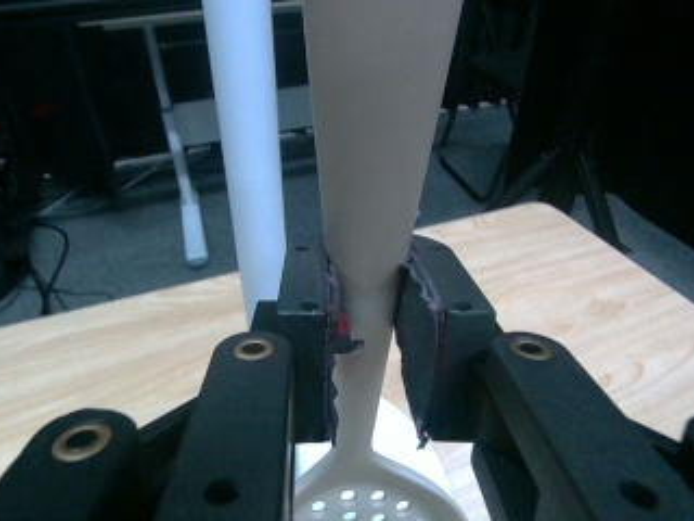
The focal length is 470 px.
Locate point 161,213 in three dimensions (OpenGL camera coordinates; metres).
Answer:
(-0.650, 0.163, -1.614)

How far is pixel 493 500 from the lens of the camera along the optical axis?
7.5cm

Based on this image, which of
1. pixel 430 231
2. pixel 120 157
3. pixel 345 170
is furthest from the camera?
pixel 120 157

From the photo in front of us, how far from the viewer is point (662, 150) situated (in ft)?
4.202

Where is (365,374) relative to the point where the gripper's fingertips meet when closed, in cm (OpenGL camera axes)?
(0.1, -2.1, -0.3)

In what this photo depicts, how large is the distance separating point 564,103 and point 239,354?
1.453m

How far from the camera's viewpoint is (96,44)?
1.596 meters

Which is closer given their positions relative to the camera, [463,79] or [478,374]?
[478,374]

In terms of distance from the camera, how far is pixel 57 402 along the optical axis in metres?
0.375

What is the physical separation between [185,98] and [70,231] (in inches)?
23.34

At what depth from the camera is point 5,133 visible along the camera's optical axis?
59.23 inches

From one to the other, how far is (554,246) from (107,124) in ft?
5.766

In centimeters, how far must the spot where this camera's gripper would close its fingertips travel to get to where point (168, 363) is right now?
34.6

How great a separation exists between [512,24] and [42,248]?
1879mm

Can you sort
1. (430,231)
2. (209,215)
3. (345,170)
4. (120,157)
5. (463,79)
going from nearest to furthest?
(345,170) < (430,231) < (209,215) < (120,157) < (463,79)

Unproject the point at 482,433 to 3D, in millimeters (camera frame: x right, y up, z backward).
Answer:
(23, -29, -81)

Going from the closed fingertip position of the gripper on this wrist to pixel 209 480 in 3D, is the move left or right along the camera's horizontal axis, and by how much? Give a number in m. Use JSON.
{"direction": "left", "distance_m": 0.018}

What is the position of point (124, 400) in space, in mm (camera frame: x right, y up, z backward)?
(-184, -116, -378)

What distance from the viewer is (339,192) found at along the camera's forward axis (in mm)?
82

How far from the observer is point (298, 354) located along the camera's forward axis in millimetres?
79

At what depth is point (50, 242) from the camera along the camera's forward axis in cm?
148.8

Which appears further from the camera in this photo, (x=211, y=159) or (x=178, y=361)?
(x=211, y=159)

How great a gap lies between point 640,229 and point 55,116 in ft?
6.554

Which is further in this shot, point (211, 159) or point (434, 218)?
point (211, 159)

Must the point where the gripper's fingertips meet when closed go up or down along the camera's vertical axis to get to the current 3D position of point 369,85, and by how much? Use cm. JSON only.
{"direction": "up", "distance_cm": 3.2}

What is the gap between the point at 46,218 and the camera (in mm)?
1599

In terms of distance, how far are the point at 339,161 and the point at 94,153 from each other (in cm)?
175.1
